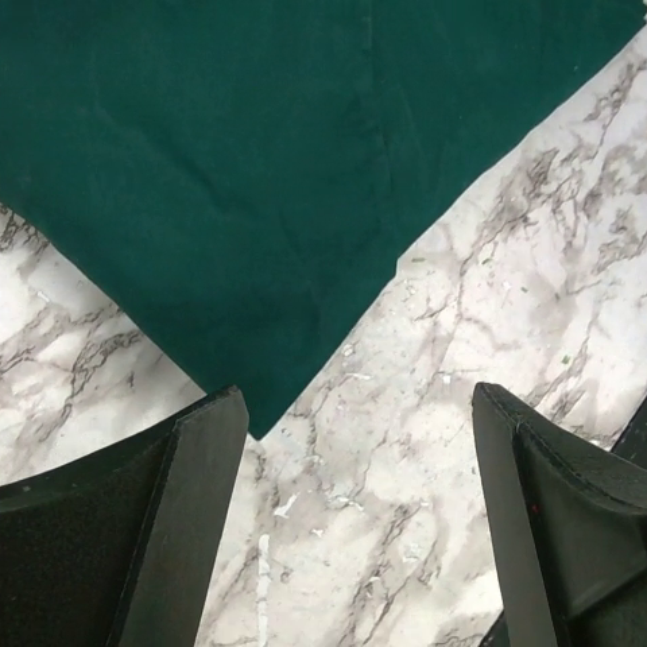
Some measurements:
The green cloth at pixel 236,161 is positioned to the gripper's left.
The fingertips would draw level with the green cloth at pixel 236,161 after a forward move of 13.4 cm.
